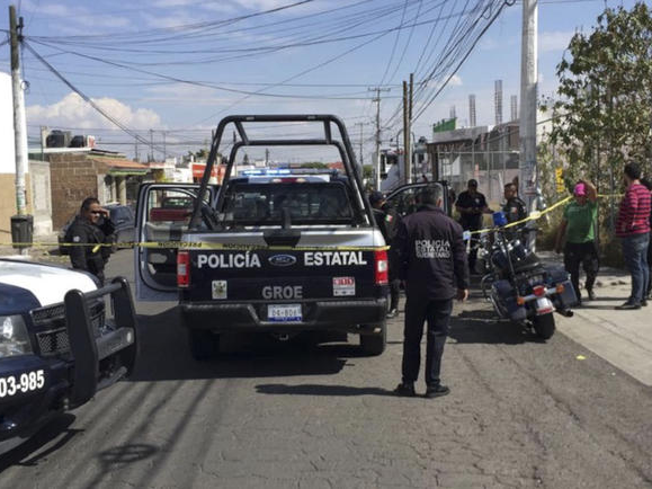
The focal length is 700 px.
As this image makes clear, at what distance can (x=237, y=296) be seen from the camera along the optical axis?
633 cm

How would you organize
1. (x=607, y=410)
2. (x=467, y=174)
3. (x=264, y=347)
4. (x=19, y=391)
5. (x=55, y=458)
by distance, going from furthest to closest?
(x=467, y=174), (x=264, y=347), (x=607, y=410), (x=55, y=458), (x=19, y=391)

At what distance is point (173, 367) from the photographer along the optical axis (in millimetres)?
6935

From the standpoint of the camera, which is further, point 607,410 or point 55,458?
point 607,410

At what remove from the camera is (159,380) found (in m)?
6.51

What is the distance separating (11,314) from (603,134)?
1003 cm

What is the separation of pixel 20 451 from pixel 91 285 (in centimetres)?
124

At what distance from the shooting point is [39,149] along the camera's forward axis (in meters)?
46.4

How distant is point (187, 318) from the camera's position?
6.28 meters

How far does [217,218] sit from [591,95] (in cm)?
722

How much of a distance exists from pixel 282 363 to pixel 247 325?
37.1 inches

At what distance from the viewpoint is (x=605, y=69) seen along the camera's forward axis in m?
11.5

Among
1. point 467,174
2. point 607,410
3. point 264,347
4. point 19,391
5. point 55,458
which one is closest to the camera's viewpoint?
point 19,391

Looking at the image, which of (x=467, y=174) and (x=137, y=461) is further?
(x=467, y=174)

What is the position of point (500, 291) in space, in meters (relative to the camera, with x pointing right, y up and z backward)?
(2.00, -0.53, -7.98)

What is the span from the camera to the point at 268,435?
501 centimetres

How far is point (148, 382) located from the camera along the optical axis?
21.1 feet

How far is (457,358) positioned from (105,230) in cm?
459

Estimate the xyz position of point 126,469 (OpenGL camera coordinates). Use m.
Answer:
(-1.27, -1.44, -4.43)

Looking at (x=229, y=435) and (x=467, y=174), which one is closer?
(x=229, y=435)

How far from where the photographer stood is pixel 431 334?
233 inches

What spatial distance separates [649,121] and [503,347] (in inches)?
231

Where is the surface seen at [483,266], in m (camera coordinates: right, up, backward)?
(2.12, -0.30, -9.40)
